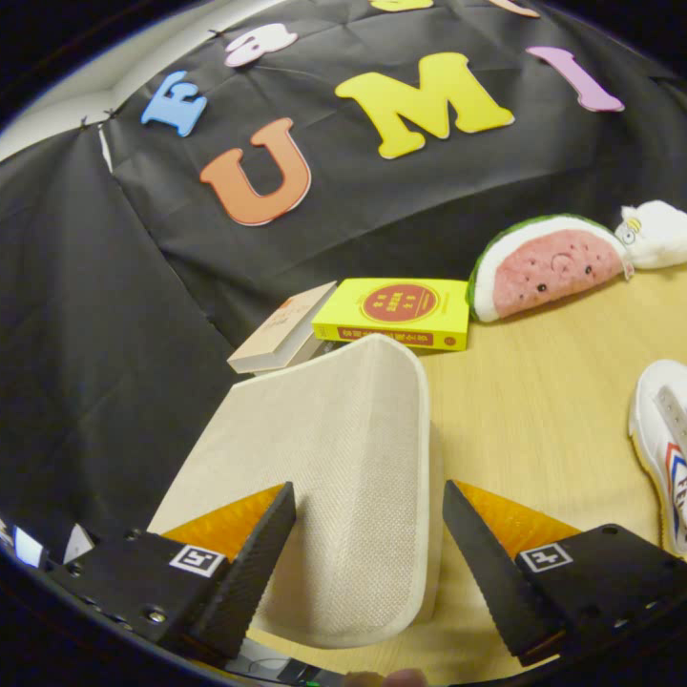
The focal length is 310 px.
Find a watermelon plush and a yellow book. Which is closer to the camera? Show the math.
Watermelon plush: at (546, 263), depth ~ 40.6 cm
Yellow book: at (394, 313), depth ~ 51.5 cm
Comparison: 40.6 < 51.5
Closer to the camera: watermelon plush
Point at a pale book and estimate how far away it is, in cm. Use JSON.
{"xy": [281, 329], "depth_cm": 57.8}
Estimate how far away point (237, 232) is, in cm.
75.2
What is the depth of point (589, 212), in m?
0.555
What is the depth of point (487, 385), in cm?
38.8
